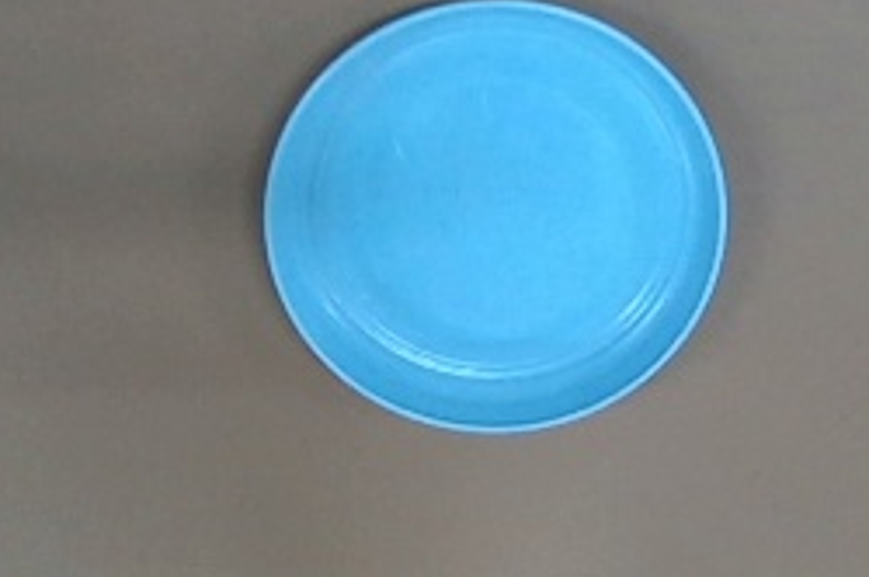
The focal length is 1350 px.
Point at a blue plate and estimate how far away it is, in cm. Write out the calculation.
Pixel: (491, 192)
Endpoints: (265, 217), (724, 217)
Span in pixels = 724 - 265 = 459 px
Actual span: about 19.8 cm
Depth = focal length * actual span / span in pixels = 1350 * 19.8 / 459 = 58.2 cm
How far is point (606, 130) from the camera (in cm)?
58.9
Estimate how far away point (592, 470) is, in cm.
64.2
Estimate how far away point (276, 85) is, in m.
0.587
